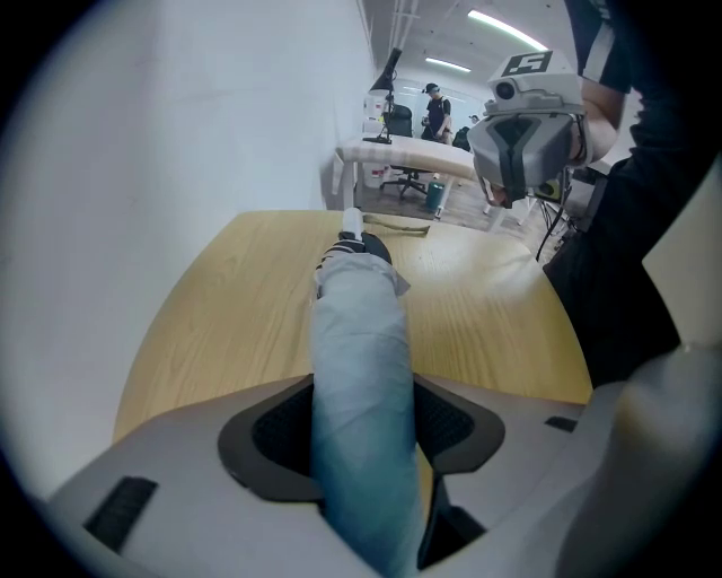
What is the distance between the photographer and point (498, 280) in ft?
0.69

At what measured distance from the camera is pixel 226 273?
7.86 inches

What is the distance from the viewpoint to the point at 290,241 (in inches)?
9.45

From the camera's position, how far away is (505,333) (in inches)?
6.30

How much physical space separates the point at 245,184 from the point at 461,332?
18.64 inches

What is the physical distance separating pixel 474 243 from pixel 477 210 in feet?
7.34

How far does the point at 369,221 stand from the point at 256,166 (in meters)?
0.32

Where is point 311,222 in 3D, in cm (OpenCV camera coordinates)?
(-8.3, -11.3, 26.9)

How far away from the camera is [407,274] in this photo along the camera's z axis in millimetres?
207

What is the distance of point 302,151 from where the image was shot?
515 millimetres

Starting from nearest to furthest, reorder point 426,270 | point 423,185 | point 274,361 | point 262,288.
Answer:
point 274,361 → point 262,288 → point 426,270 → point 423,185

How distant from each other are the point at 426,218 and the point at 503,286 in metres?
1.64

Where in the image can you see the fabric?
[358,339]

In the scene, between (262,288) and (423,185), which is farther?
(423,185)

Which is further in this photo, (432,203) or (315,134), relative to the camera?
(432,203)

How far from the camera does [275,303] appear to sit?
176 mm

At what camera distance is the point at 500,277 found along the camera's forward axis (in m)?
0.21

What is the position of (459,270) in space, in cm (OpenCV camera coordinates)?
(13.7, -2.8, 21.7)
